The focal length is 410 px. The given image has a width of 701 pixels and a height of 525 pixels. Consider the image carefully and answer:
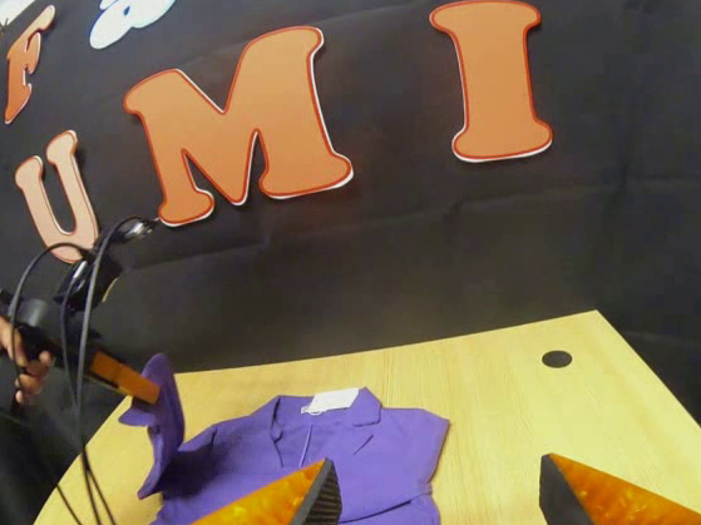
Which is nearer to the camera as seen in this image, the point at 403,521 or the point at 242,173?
the point at 403,521

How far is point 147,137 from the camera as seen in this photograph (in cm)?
60.5

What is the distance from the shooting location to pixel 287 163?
614 mm

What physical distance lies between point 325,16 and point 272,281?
1.706 feet

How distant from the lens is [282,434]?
59.8 cm

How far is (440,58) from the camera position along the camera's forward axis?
1.673 feet

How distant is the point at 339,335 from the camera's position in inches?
31.43

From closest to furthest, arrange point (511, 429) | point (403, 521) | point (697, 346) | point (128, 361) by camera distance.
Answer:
point (403, 521), point (511, 429), point (697, 346), point (128, 361)

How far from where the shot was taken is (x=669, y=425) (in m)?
0.37

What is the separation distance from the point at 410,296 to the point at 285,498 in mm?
636

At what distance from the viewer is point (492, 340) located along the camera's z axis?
746 millimetres

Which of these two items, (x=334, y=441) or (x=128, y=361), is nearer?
(x=334, y=441)

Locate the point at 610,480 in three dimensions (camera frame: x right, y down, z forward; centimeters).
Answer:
(8.2, 8.1, 9.4)

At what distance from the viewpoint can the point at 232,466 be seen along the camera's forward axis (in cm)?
52.7

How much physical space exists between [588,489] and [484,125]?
57.3 centimetres

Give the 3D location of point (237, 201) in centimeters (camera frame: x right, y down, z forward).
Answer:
(-19.1, -11.7, 65.4)

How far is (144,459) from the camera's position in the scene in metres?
0.59

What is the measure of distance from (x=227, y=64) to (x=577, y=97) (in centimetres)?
54.0

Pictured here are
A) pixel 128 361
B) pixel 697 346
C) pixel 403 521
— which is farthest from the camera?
pixel 128 361

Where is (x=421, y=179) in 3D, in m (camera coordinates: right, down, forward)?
(0.107, -0.147, 0.612)

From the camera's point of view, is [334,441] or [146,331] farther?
[146,331]

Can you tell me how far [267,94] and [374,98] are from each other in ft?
0.53

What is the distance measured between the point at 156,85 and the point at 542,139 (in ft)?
2.08
